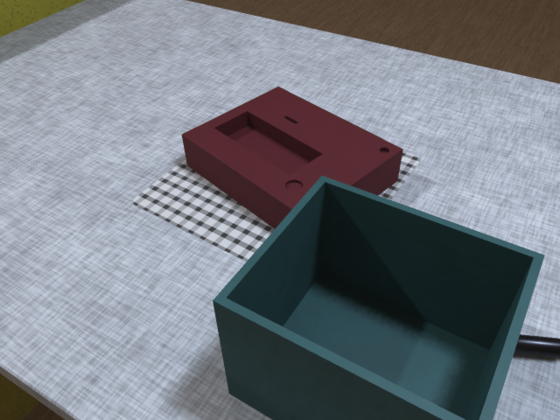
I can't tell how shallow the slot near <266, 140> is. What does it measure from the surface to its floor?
0.022 metres
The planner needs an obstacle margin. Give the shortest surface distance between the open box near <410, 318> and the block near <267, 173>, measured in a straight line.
0.032 metres
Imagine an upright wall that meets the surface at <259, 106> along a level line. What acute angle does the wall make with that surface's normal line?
0°
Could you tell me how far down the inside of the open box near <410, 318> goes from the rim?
0.118 metres
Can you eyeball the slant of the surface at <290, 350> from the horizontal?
90°
